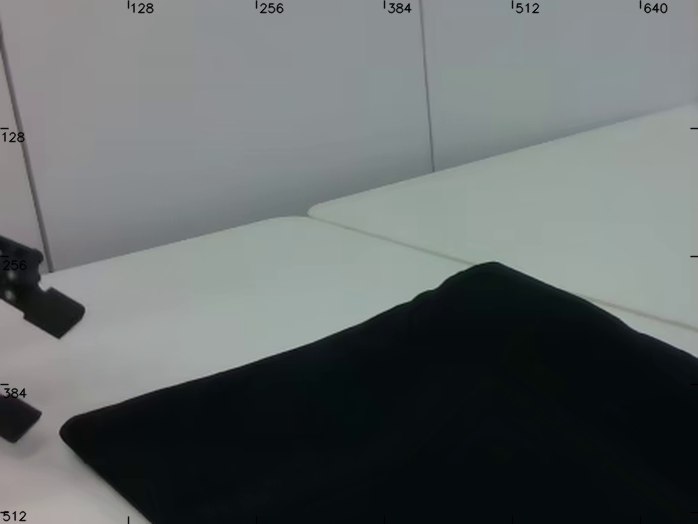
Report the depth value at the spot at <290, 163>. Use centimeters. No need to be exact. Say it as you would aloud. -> Eighty-nine centimetres
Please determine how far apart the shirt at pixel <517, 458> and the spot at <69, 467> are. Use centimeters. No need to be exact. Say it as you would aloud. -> Twenty centimetres
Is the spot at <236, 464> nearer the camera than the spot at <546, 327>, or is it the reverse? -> The spot at <236, 464>
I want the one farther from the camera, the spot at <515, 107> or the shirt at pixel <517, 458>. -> The spot at <515, 107>
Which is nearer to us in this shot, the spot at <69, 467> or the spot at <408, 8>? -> The spot at <69, 467>
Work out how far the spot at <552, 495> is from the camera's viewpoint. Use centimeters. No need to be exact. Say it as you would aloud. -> Thirty-six centimetres
